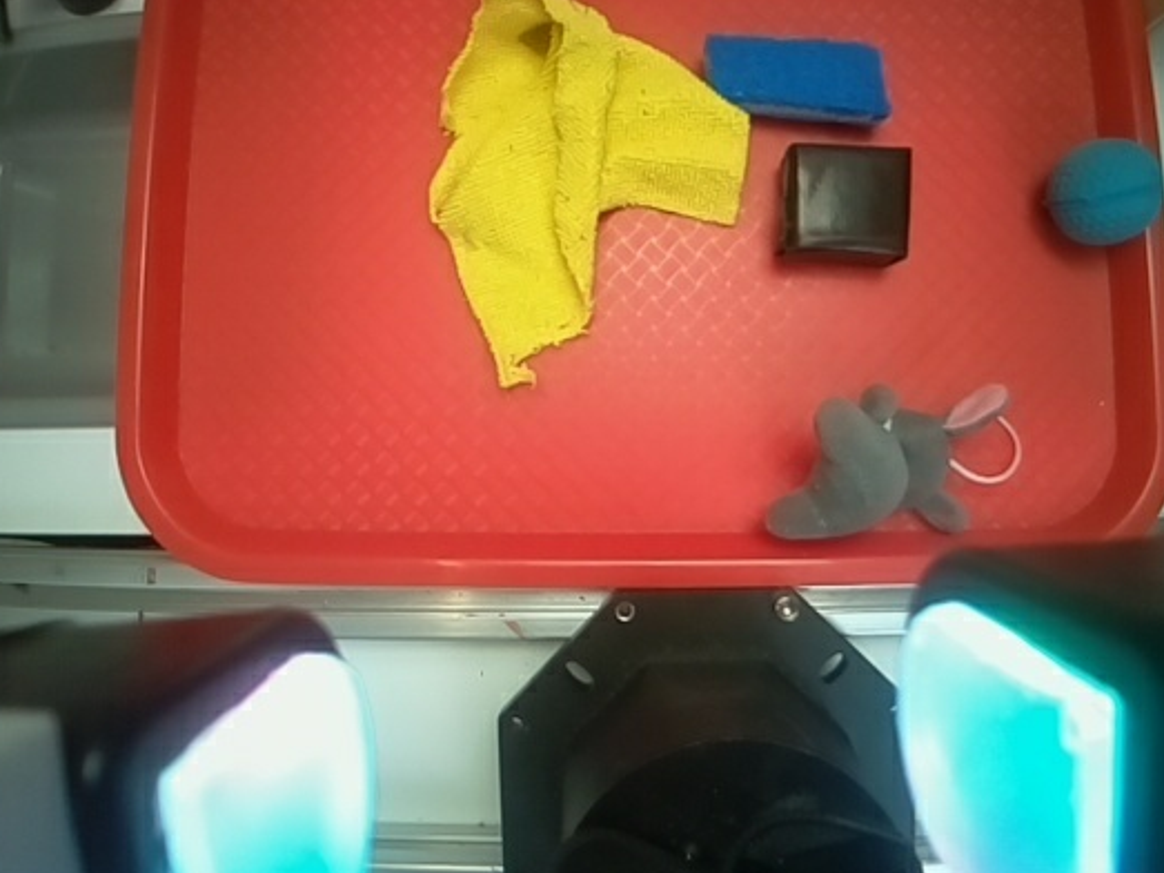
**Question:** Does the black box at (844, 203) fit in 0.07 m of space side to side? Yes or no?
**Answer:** yes

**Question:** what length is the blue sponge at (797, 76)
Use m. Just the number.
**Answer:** 0.070

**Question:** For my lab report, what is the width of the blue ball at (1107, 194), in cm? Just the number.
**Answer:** 4.1

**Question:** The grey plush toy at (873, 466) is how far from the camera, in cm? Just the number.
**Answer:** 24.2

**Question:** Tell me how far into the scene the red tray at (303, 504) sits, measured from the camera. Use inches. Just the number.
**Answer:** 11.4

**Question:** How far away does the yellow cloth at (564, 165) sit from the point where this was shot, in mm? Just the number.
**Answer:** 272

